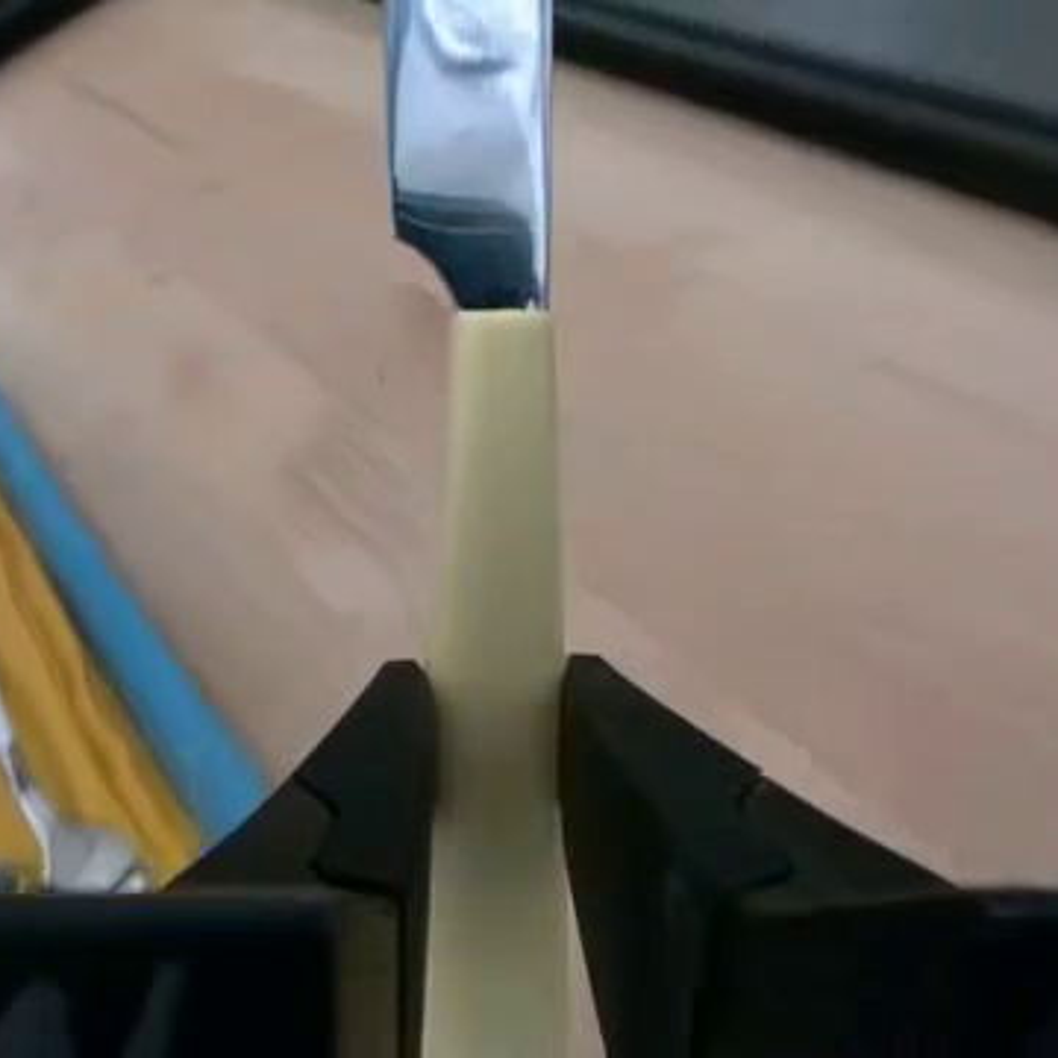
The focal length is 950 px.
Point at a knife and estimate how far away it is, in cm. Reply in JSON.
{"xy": [468, 45], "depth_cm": 10.5}
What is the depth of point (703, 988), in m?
0.061
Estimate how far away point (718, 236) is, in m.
0.282
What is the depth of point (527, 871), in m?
0.094
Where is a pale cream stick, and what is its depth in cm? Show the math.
Pixel: (495, 650)
Edge pixels: (433, 684), (559, 684)
Size in the image = 559 - 433 = 126 px
Physical size ~ 1.3 cm
Depth = focal length * physical size / size in the image = 950 * 1.3 / 126 = 9.8 cm
